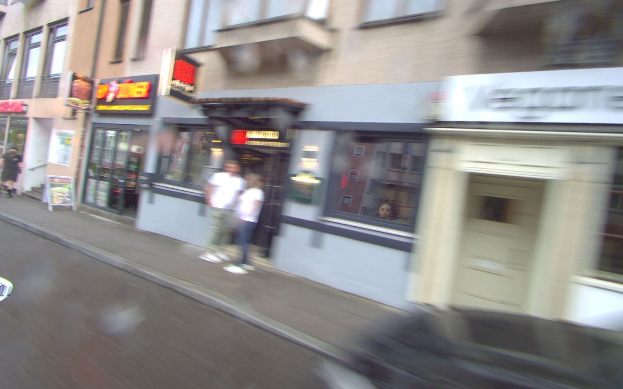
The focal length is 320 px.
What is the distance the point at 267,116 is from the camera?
18.2 feet

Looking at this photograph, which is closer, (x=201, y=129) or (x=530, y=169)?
(x=530, y=169)

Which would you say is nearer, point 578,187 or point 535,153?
point 578,187

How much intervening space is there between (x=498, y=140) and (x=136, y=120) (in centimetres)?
871

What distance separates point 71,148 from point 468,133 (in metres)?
11.9

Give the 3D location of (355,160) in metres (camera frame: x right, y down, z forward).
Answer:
(1.47, -1.42, 11.13)

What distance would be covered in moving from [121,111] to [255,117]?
569cm

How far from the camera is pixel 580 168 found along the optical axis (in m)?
3.80

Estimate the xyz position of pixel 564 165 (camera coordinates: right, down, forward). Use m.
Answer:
(3.08, -0.45, 3.92)

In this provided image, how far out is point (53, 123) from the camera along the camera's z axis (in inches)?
517

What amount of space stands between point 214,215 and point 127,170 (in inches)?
185

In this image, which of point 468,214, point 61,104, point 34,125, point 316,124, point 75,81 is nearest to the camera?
point 468,214

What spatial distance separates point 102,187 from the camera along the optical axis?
10825 mm

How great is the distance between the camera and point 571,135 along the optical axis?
3.79 meters

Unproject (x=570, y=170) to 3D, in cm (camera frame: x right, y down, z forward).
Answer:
(312, -38, 388)

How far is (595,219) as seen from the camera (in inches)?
148

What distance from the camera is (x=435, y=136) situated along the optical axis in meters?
4.66

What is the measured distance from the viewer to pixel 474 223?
5.19 meters

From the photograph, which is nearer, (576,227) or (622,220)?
(576,227)

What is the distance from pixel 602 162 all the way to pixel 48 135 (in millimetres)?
17072

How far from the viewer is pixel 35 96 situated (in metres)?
12.5

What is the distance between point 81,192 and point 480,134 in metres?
11.3

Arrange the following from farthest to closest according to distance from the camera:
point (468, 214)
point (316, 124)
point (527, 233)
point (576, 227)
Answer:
point (316, 124)
point (468, 214)
point (527, 233)
point (576, 227)
